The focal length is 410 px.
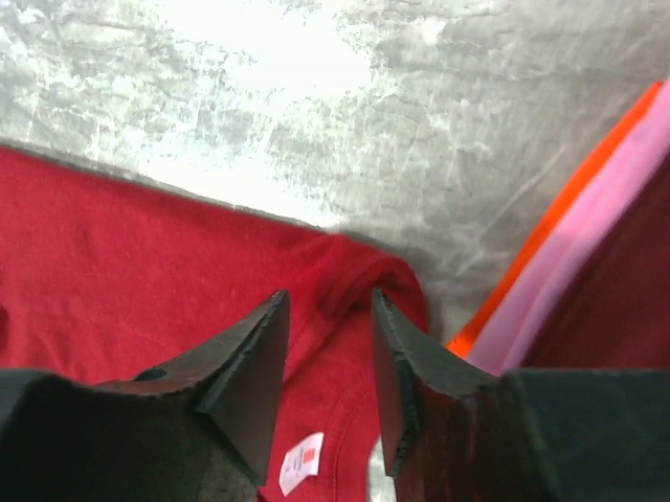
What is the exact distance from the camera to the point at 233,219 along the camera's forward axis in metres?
0.181

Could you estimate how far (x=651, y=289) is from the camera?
90 mm

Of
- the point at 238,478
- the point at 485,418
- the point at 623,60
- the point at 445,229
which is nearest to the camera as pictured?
the point at 485,418

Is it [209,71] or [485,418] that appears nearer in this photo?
[485,418]

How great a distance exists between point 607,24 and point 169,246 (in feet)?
0.624

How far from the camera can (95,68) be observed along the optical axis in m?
0.180

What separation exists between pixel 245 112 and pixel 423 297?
0.348 ft

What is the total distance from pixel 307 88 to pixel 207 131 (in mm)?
49

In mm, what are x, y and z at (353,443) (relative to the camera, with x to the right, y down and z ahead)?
(5, 99, 208)

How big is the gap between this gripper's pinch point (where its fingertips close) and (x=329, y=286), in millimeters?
20

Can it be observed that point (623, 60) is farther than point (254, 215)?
No

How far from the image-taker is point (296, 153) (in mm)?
168

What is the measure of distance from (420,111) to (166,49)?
10.7 cm

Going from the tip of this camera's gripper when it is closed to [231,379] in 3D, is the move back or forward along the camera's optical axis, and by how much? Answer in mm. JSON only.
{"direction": "back", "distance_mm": 73}

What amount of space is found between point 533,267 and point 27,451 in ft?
0.457

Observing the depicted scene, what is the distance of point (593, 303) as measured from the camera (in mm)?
97

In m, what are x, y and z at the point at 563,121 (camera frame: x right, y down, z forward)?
(0.074, -0.043, 0.138)

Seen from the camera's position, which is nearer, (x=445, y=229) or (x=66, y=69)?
(x=445, y=229)

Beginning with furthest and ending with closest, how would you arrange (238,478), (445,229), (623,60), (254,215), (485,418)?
(254,215)
(445,229)
(623,60)
(238,478)
(485,418)

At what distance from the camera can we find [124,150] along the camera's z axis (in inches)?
7.49

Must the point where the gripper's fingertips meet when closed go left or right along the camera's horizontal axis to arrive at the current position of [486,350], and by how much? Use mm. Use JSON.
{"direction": "right", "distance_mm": 57}

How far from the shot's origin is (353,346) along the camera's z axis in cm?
18.4

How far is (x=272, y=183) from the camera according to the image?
0.175 m

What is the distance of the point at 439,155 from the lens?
15.3 cm

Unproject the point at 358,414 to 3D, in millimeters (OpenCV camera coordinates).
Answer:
(7, 81, 200)

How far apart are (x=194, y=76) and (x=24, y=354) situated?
20.6 centimetres

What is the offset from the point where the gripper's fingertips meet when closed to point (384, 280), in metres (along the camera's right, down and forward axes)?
(0.022, -0.005, 0.018)
